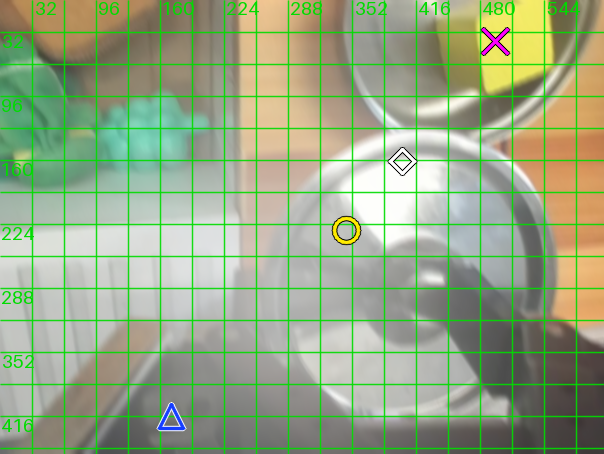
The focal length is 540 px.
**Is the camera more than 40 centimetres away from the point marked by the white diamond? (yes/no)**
No.

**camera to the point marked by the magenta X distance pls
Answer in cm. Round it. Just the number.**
20

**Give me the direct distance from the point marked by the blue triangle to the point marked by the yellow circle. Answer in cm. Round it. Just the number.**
9

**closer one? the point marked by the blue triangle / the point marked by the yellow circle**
point marked by the blue triangle

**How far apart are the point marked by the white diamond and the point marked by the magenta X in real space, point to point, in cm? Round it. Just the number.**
6

